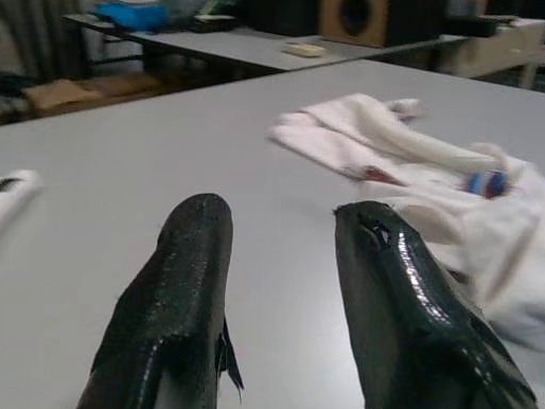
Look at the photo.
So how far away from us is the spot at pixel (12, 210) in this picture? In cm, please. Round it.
36 centimetres
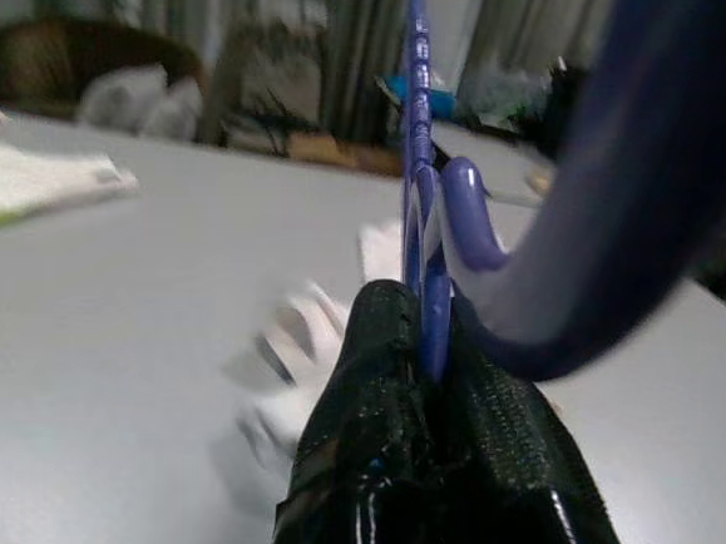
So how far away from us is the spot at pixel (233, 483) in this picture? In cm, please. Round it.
26 centimetres
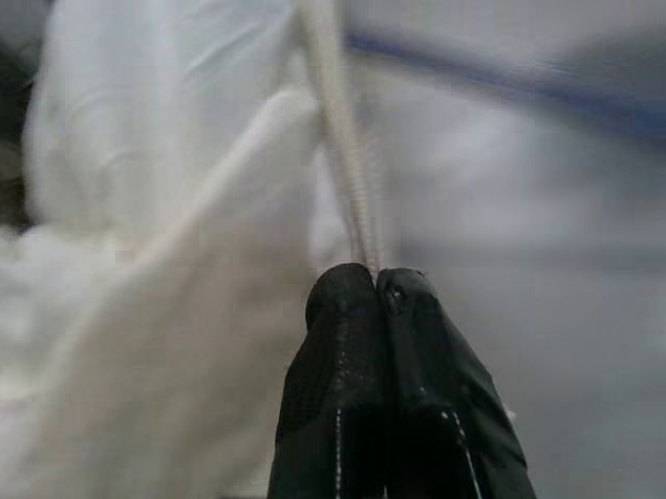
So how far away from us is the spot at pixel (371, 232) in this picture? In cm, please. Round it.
9 centimetres
